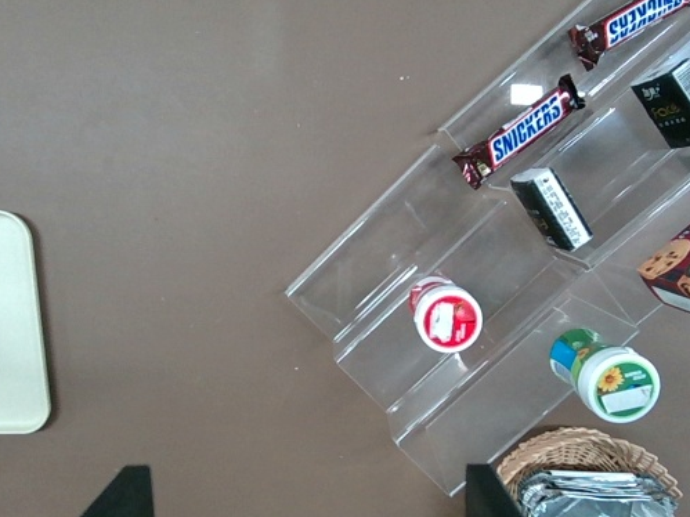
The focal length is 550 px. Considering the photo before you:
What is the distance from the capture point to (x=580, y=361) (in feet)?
1.284

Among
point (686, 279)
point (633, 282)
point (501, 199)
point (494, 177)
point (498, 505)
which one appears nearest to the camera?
point (498, 505)

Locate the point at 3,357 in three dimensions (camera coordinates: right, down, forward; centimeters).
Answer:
(-38.7, 11.3, 62.4)

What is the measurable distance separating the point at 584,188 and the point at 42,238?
590mm

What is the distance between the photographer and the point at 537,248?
0.603 m

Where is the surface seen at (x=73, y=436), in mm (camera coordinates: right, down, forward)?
(-316, 207, 636)

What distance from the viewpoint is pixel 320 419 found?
628 millimetres

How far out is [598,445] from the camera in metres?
0.609

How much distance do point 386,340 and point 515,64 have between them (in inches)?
12.56

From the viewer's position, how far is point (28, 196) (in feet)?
1.982

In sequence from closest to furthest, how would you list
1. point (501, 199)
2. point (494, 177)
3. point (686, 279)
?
point (686, 279) → point (494, 177) → point (501, 199)

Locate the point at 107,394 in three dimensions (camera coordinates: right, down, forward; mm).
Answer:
(-274, 157, 629)

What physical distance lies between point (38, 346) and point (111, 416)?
0.114 meters

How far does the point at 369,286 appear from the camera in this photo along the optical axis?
0.608m

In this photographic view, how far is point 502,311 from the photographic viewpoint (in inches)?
23.79

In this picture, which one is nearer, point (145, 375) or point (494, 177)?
point (494, 177)

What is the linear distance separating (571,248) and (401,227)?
0.200 m

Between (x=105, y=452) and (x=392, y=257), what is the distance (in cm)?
40.4

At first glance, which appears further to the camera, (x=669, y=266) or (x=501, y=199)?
(x=501, y=199)

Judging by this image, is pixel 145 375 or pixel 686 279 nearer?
pixel 686 279

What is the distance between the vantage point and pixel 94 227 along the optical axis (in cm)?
60.8

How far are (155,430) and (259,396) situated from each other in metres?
0.128

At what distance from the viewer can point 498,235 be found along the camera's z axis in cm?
59.9
